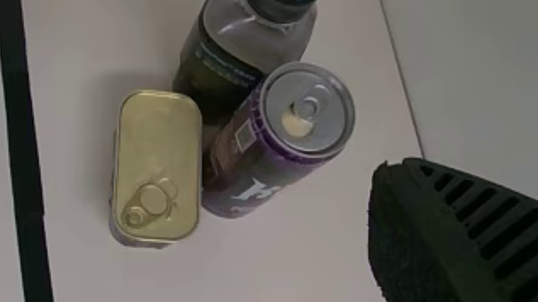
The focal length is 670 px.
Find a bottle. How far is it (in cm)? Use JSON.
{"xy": [255, 22], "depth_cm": 37.9}
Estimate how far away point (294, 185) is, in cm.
50.4
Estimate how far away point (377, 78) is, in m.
0.553
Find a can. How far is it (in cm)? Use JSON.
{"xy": [294, 124], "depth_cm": 35.2}
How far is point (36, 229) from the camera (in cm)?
45.0
